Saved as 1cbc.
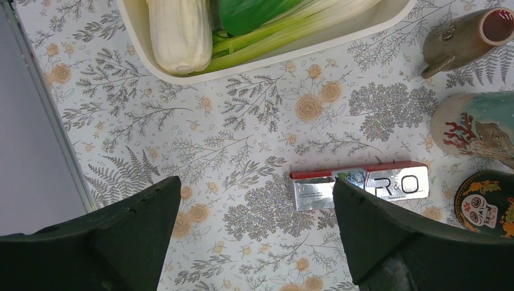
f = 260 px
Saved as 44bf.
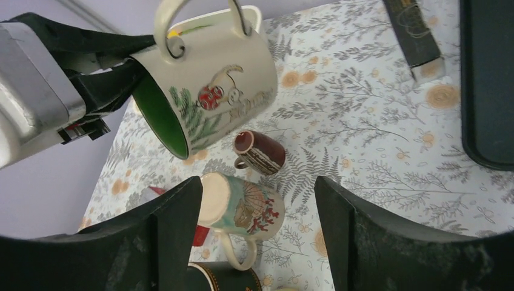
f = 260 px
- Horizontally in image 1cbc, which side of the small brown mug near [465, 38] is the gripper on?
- left
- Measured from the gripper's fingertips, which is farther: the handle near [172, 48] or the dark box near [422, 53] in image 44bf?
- the dark box
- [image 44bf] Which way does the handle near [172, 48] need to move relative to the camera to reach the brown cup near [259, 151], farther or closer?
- farther
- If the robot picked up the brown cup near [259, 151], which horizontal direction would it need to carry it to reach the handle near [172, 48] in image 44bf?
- left
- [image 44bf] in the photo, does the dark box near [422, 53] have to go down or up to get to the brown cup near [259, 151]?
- down
